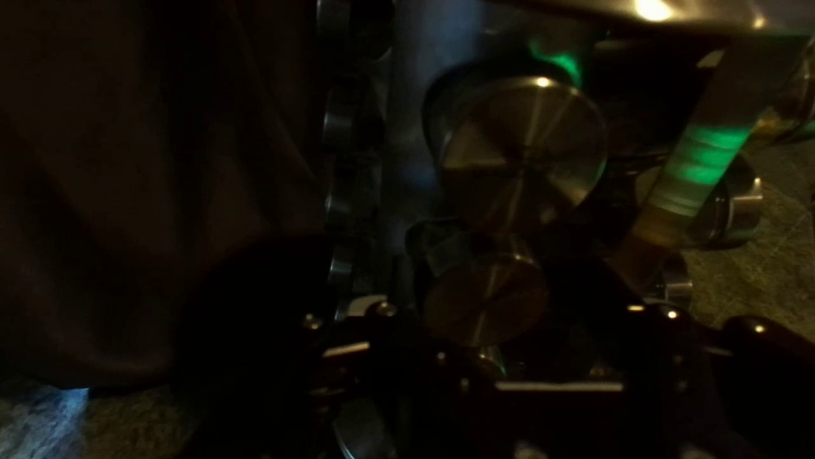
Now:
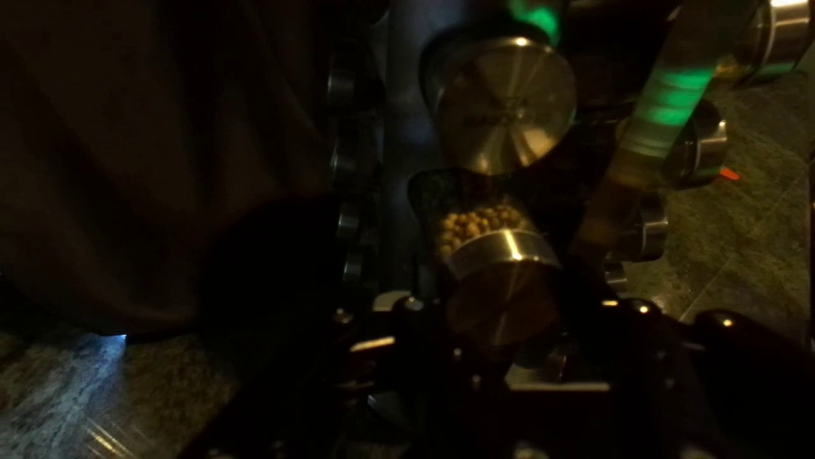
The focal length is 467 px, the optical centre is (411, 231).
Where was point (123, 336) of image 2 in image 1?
[86, 390]
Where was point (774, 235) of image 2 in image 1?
[783, 286]
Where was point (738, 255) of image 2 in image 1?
[748, 307]
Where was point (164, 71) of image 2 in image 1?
[149, 105]
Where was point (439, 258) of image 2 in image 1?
moved
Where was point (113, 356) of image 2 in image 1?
[73, 412]
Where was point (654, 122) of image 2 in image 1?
[685, 180]
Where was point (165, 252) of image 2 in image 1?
[138, 296]
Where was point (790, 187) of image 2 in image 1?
[795, 235]
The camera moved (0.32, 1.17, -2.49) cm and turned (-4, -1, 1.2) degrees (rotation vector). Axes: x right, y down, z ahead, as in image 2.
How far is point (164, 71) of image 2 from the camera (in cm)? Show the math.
Match in image 1: (149, 105)
Lens distortion: small
Corrected for the turn = (149, 105) rotated by (4, 1, -1.2) degrees = (151, 76)
Disparity in x = 151 - 164 = -13 px
Pixels from centre = 151 - 411 = -260 px
Depth = (focal length * move right - pixels from centre * move ahead) / disparity = (467 * 0.32 - (-260) * (-2.49)) / (-13) = (149.44 - 647.4) / (-13) = -497.96 / (-13) = 38.3 cm
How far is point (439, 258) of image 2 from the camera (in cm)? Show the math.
Match in image 1: it moved, so can't triangulate
Depth ≈ 15.8 cm
